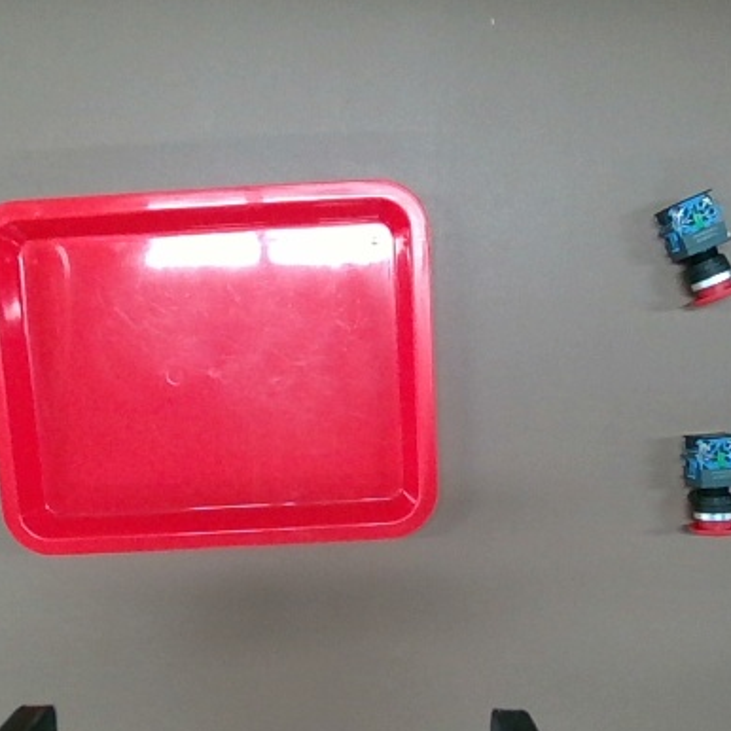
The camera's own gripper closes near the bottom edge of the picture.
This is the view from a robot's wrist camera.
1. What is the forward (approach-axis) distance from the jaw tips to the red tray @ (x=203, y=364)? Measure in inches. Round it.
17 in
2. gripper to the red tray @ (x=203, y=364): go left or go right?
Left
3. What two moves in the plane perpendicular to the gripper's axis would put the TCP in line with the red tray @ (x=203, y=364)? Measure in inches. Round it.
Left: 3 in, up: 4 in
